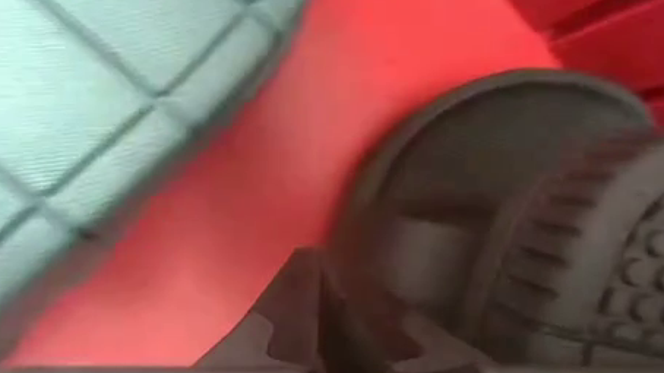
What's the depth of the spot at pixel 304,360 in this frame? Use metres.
Its depth is about 0.059 metres.
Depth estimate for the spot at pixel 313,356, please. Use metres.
Close to 0.061 metres.
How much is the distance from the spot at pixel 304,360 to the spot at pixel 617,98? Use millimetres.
I get 138 millimetres.
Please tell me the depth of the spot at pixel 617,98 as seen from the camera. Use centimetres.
Approximately 15.2 centimetres.
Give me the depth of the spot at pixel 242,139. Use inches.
It's 6.1 inches away.
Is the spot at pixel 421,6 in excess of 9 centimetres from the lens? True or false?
true
